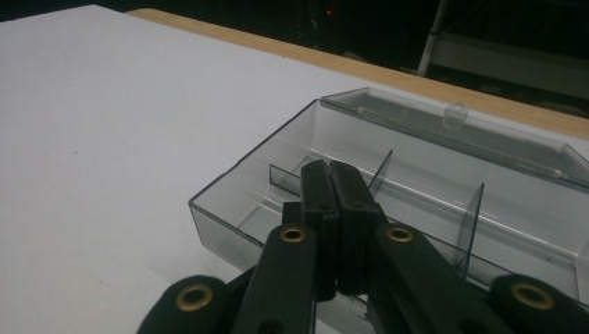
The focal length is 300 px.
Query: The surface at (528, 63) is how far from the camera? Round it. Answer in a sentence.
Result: The surface at (528, 63) sits about 1.4m away.
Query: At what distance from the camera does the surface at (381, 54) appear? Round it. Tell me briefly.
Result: Around 1.8m.
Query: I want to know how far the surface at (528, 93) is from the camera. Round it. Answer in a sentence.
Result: It's 1.5m away.
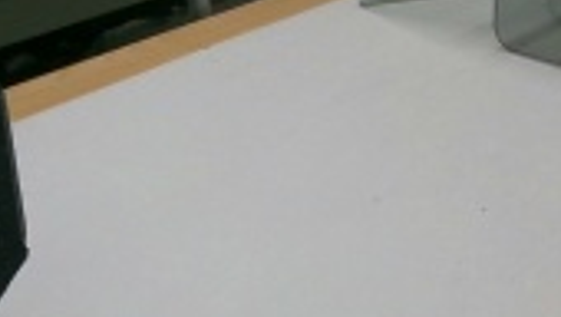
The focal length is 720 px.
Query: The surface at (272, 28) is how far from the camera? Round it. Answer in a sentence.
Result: The surface at (272, 28) sits about 0.5m away.
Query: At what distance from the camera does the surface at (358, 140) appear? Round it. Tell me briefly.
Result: Around 0.4m.
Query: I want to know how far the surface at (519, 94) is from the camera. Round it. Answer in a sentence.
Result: It's 0.4m away.
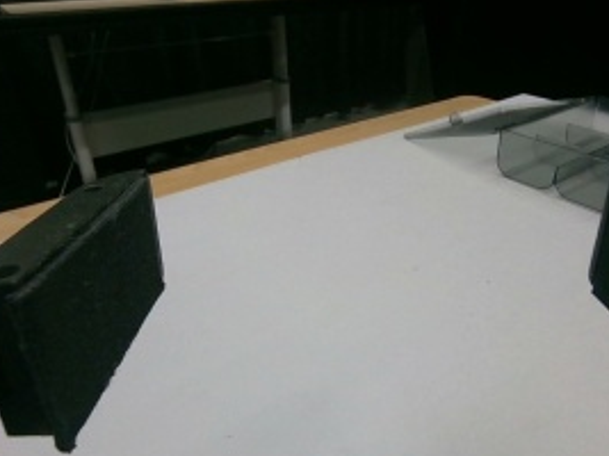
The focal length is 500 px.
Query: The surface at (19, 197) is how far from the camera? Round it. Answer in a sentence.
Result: The surface at (19, 197) sits about 1.8m away.
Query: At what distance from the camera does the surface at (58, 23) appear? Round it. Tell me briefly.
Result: Around 1.0m.
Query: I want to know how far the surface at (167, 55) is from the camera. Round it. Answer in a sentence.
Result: It's 2.0m away.
